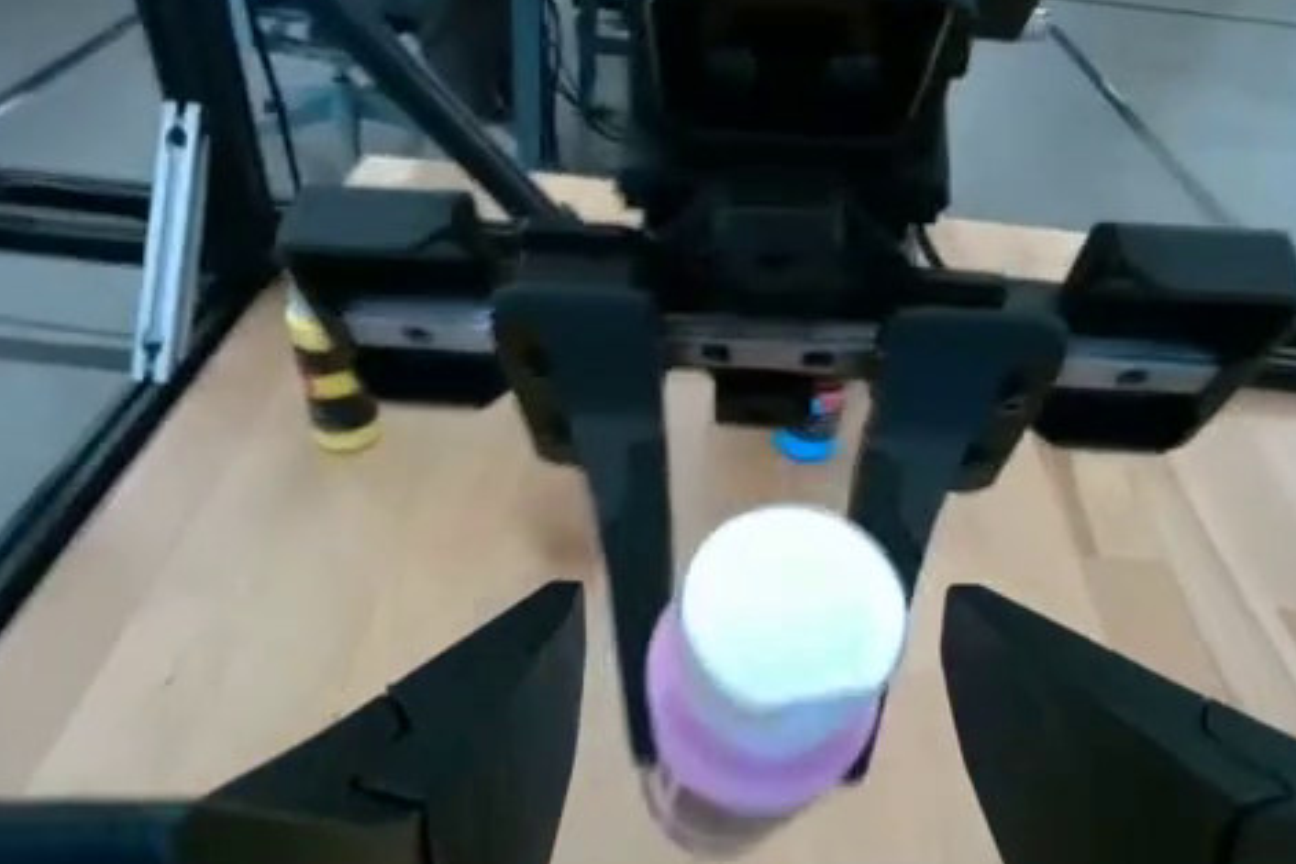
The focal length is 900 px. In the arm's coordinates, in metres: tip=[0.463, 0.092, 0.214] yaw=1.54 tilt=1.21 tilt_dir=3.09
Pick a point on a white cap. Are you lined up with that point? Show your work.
White cap: at (793, 598)
Where the gripper would land if lowered vertically: (776, 621)
Gap right in the image ~ 0.001 m
Gap up in the image ~ -0.001 m
Image right, in the arm's axes = (cos(yaw), sin(yaw)) = (cos(1.54), sin(1.54)) = (0.031, 1.000)
Image up, in the arm's axes = (-sin(yaw), cos(yaw)) = (-1.000, 0.031)
Move = gap right * image right + gap up * image up = 0.001 * (0.031, 1.000) + (-0.001) * (-1.000, 0.031) = (0.001, 0.001) m
Goal = tip + move = (0.463, 0.092) + (0.001, 0.001) = (0.464, 0.093) m
Length of the move = sqrt(0.001**2 + 0.001**2) = 0.001 m
Lined up (within 0.02 m)? 0.001 < 0.02, so yes
